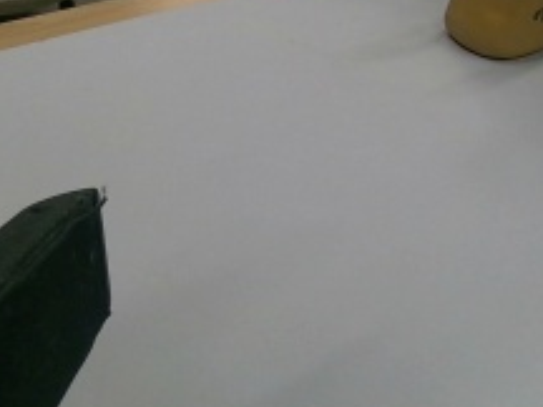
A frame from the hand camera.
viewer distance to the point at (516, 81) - 34.7 centimeters
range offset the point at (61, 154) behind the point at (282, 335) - 8.5 centimeters
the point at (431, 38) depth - 39.1 centimeters
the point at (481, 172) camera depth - 28.0 centimeters
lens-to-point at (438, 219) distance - 25.7 centimeters
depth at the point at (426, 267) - 23.6 centimeters
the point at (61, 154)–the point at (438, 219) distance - 19.9 centimeters
